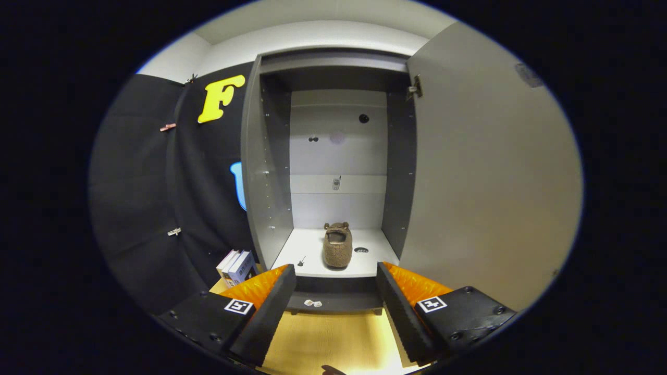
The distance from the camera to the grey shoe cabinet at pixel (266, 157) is 0.393 m.
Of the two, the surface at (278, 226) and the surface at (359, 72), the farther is the surface at (278, 226).
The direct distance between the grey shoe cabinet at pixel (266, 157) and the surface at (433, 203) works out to 0.393 m.
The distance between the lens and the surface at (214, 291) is 0.502 m.
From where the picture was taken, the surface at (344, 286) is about 0.528 m away.
